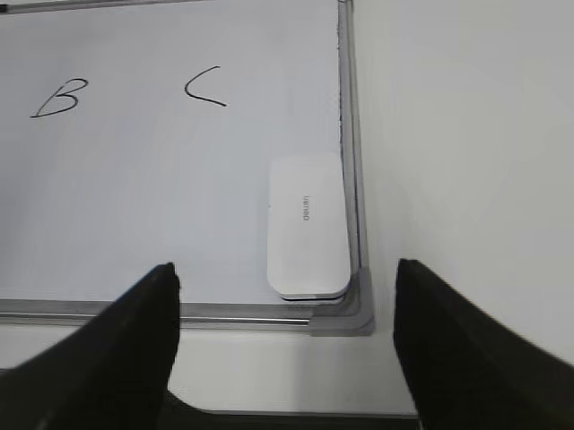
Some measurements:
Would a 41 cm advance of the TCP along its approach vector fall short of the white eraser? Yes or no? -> No
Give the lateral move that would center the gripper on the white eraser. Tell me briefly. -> About 2.2 cm right, I think.
